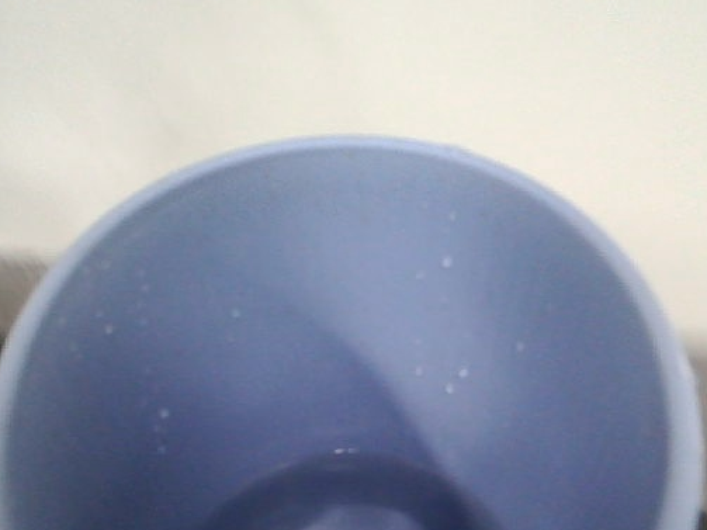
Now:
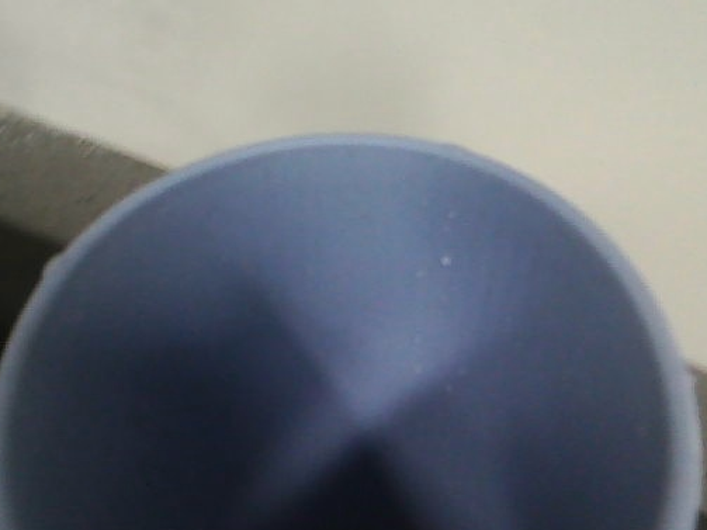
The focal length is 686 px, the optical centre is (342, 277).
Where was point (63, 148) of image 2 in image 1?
hidden
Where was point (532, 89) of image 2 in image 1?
[486, 135]
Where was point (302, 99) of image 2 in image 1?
hidden
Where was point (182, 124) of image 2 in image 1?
hidden
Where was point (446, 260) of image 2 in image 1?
moved
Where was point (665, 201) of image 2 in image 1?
[635, 202]
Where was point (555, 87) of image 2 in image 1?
[506, 129]
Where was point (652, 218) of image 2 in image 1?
[629, 220]
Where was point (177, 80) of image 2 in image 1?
hidden
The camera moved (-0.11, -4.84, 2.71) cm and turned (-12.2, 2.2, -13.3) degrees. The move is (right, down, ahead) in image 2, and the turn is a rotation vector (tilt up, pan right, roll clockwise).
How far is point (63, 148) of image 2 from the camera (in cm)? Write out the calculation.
In image 1: hidden, so can't triangulate
Depth by eye ≈ 43.1 cm
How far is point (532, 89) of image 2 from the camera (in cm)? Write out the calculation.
In image 1: (486, 135)
Lens distortion: small
Without the rotation = (486, 135) rotated by (12.2, -2.2, 13.3) degrees = (515, 14)
Disparity in y = 14 - 89 = -75 px
Pixels from centre = 14 - 277 = -263 px
Depth = (focal length × move down - pixels from centre × move ahead) / disparity = (686 × (-4.84) - (-263) × 2.71) / (-75) = (-3320.24 - (-712.73)) / (-75) = -2607.51 / (-75) = 34.8 cm
